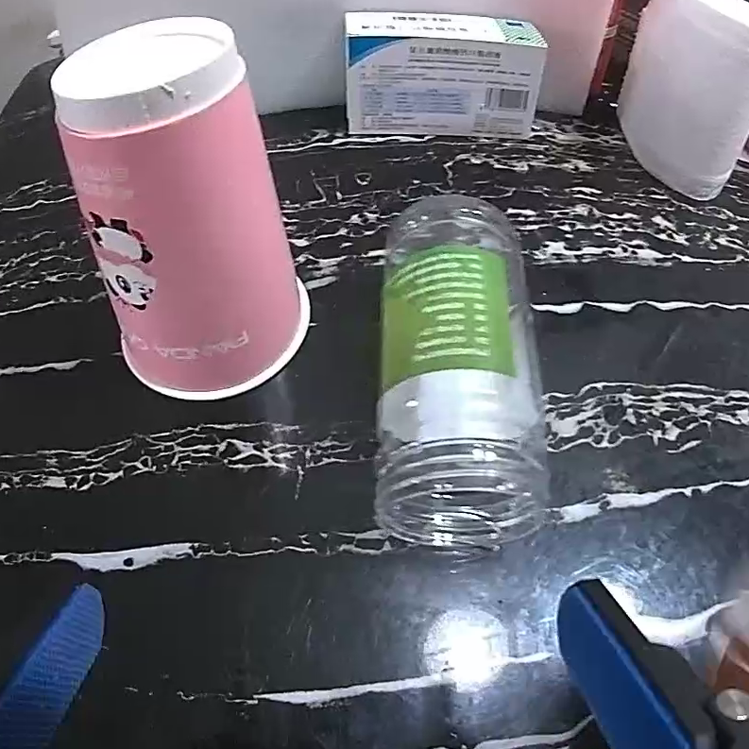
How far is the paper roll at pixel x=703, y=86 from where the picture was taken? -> That's 25.4 cm.
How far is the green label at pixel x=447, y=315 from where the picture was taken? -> That's 19.1 cm.
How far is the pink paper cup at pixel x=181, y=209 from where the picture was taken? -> That's 17.2 cm.
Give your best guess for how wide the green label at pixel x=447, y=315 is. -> The green label at pixel x=447, y=315: about 4.5 cm.
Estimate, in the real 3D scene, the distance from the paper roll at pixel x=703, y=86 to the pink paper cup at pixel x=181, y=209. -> I get 30.9 cm.
